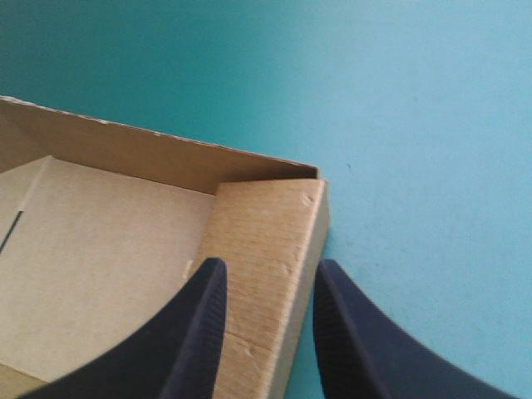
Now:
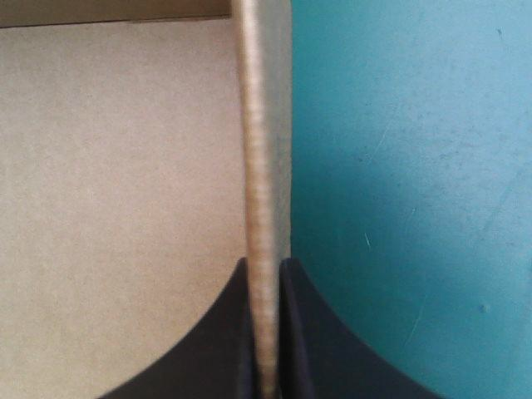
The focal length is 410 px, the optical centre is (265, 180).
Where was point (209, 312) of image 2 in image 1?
on the gripper
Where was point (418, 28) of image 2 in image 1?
[295, 156]
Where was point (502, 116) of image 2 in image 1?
[352, 229]
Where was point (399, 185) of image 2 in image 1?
hidden
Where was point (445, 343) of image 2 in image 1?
out of view
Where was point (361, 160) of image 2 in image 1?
hidden
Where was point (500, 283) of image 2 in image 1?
hidden
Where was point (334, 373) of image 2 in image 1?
on the gripper
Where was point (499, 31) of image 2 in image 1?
[350, 166]
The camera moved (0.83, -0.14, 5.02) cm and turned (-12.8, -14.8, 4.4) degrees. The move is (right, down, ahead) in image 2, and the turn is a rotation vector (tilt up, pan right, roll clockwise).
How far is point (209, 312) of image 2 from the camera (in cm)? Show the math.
Same point in image 1: it moves with the camera, so can't triangulate
Depth ≈ 8.8 cm
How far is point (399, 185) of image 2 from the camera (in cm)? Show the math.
Same point in image 1: hidden, so can't triangulate
Depth ≈ 27.7 cm
